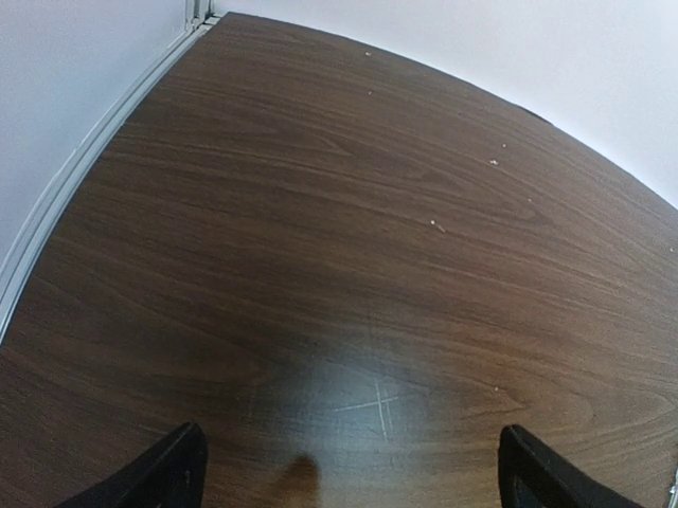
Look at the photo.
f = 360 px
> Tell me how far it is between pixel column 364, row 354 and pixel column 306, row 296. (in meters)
0.051 m
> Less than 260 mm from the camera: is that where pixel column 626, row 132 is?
no
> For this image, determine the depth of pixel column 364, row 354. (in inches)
8.4 in
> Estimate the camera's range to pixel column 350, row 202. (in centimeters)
27.0 cm
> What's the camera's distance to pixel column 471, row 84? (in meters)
0.450 m
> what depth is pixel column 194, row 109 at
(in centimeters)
27.6 cm
